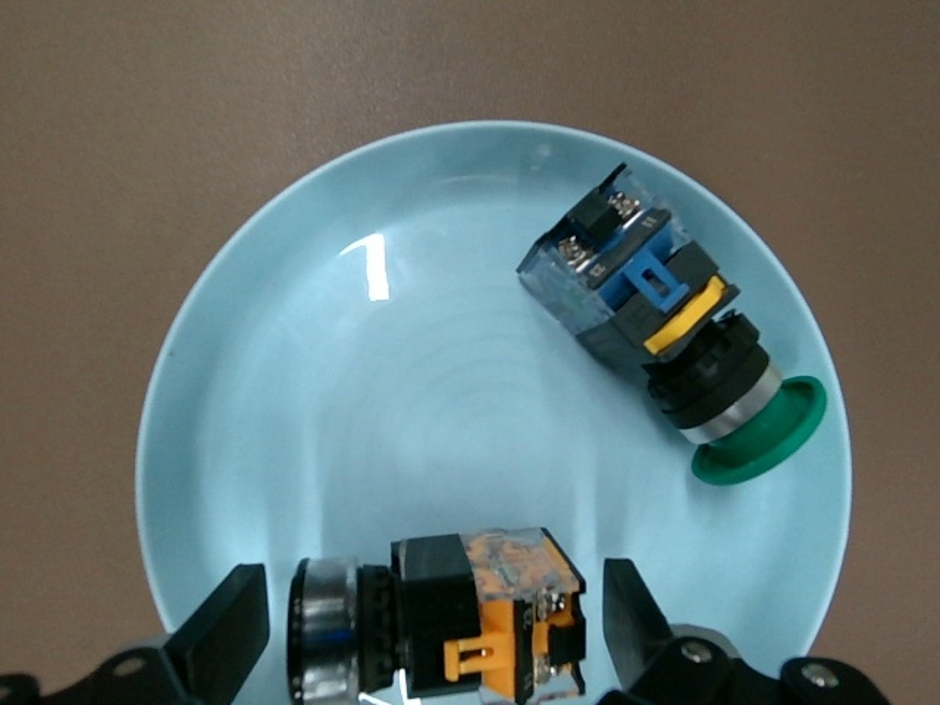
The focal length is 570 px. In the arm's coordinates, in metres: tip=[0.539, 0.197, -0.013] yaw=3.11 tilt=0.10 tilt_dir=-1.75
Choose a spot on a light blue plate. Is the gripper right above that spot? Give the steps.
Light blue plate: pixel (369, 413)
Where the gripper would land: (438, 574)
Gap right in the image ~ -0.019 m
Gap up in the image ~ 0.047 m
Image right, in the arm's axes = (cos(yaw), sin(yaw)) = (cos(3.11), sin(3.11)) = (-1.000, 0.032)
Image up, in the arm's axes = (-sin(yaw), cos(yaw)) = (-0.032, -1.000)
Move = gap right * image right + gap up * image up = -0.019 * (-1.000, 0.032) + 0.047 * (-0.032, -1.000) = (0.017, -0.048) m
Goal = tip + move = (0.539, 0.197) + (0.017, -0.048) = (0.556, 0.149) m
Length of the move = sqrt(0.017**2 + (-0.048)**2) = 0.051 m
Lined up (within 0.02 m)? 0.051 >= 0.02, so no
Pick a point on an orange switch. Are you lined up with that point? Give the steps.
Orange switch: pixel (470, 619)
Where the gripper would land: (438, 574)
Gap right in the image ~ 0.009 m
Gap up in the image ~ 0.003 m
Image right, in the arm's axes = (cos(yaw), sin(yaw)) = (cos(3.11), sin(3.11)) = (-1.000, 0.032)
Image up, in the arm's axes = (-sin(yaw), cos(yaw)) = (-0.032, -1.000)
Move = gap right * image right + gap up * image up = 0.009 * (-1.000, 0.032) + 0.003 * (-0.032, -1.000) = (-0.009, -0.003) m
Goal = tip + move = (0.539, 0.197) + (-0.009, -0.003) = (0.530, 0.194) m
Length of the move = sqrt((-0.009)**2 + (-0.003)**2) = 0.009 m
Lined up (within 0.02 m)? 0.009 < 0.02, so yes
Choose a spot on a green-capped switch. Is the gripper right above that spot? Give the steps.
Green-capped switch: pixel (661, 338)
Where the gripper would land: (438, 574)
Gap right in the image ~ 0.054 m
Gap up in the image ~ 0.066 m
Image right, in the arm's axes = (cos(yaw), sin(yaw)) = (cos(3.11), sin(3.11)) = (-1.000, 0.032)
Image up, in the arm's axes = (-sin(yaw), cos(yaw)) = (-0.032, -1.000)
Move = gap right * image right + gap up * image up = 0.054 * (-1.000, 0.032) + 0.066 * (-0.032, -1.000) = (-0.056, -0.064) m
Goal = tip + move = (0.539, 0.197) + (-0.056, -0.064) = (0.483, 0.133) m
Length of the move = sqrt((-0.056)**2 + (-0.064)**2) = 0.085 m
Lined up (within 0.02 m)? 0.085 >= 0.02, so no
